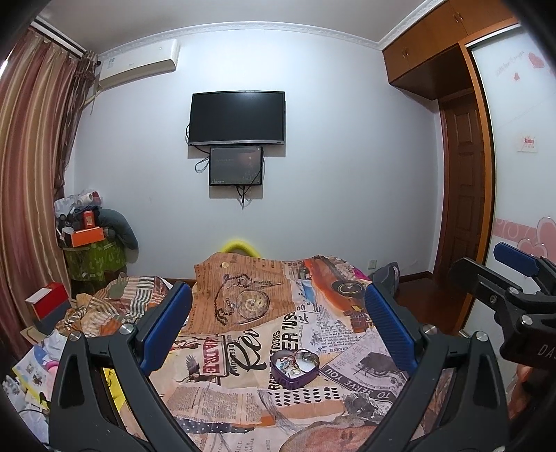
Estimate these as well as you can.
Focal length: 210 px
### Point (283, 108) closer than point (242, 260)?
No.

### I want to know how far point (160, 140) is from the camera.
Maybe 144 cm.

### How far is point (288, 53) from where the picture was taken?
Roughly 143 cm.

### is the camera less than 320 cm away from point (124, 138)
Yes.

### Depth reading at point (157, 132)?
Depth: 142 cm.

